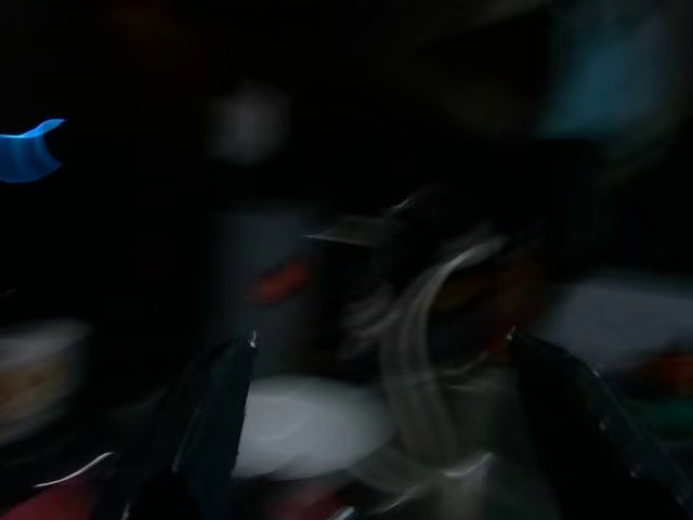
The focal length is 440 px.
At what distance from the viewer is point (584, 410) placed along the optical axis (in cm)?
7.7

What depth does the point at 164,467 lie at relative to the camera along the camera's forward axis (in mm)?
65

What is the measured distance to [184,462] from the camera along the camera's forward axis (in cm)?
6.6

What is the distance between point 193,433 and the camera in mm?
72

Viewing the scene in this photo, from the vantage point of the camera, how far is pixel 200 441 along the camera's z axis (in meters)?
0.072

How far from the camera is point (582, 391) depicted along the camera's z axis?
7.9 centimetres

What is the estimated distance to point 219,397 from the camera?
0.083 m

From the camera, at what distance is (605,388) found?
0.262 ft

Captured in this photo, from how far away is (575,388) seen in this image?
81 mm
